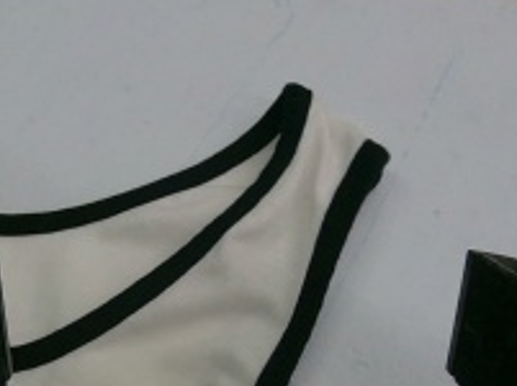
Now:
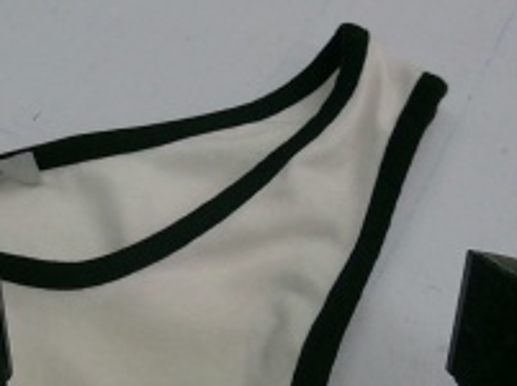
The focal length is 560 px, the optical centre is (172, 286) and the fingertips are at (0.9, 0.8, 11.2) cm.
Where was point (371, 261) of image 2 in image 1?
[306, 334]
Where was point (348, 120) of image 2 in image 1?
[285, 190]
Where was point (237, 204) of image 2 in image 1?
[172, 280]
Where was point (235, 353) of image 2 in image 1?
out of view
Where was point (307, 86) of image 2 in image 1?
[248, 149]
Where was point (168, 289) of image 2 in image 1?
[100, 370]
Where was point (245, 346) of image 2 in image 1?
out of view
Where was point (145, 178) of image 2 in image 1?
[87, 252]
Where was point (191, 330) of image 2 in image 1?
out of view
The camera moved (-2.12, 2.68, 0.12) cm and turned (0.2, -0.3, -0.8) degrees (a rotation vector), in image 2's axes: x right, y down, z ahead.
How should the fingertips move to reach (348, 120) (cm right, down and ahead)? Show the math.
In image 1: (285, 190)
Lens distortion: small
Corrected for the turn = (285, 190) rotated by (-0.2, 0.3, 0.8) degrees = (289, 194)
Disparity in y = 194 - 120 = 74 px
Pixels from centre = 194 - 286 = -92 px
Depth = (focal length × move down - pixels from centre × move ahead) / disparity = (560 × 2.68 - (-92) × 0.12) / 74 = (1500.8 - (-11.04)) / 74 = 1511.84 / 74 = 20.4 cm
Right of the camera = (x - centre x) × depth / focal length = (348 - 172) × 20.4 / 560 = 6.4 cm
Down from the camera = (y - centre y) × depth / focal length = (120 - 286) × 20.4 / 560 = -6.0 cm
Offset = (right, down, depth) - fingertips = (6.4, -6.0, 20.4) - (0.9, 0.8, 11.2) = (5.5, -6.8, 9.2) cm
Is that point where the fingertips would close? no
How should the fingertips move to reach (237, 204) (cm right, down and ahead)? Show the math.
In image 1: (172, 280)
Lens distortion: small
Corrected for the turn = (172, 280) rotated by (-0.2, 0.3, 0.8) degrees = (175, 282)
Disparity in y = 282 - 204 = 78 px
Pixels from centre = 282 - 286 = -4 px
Depth = (focal length × move down - pixels from centre × move ahead) / disparity = (560 × 2.68 - (-4) × 0.12) / 78 = (1500.8 - (-0.48)) / 78 = 1501.28 / 78 = 19.2 cm
Right of the camera = (x - centre x) × depth / focal length = (237 - 172) × 19.2 / 560 = 2.2 cm
Down from the camera = (y - centre y) × depth / focal length = (204 - 286) × 19.2 / 560 = -2.8 cm
Offset = (right, down, depth) - fingertips = (2.2, -2.8, 19.2) - (0.9, 0.8, 11.2) = (1.3, -3.6, 8.0) cm
Is that point where the fingertips would close? no
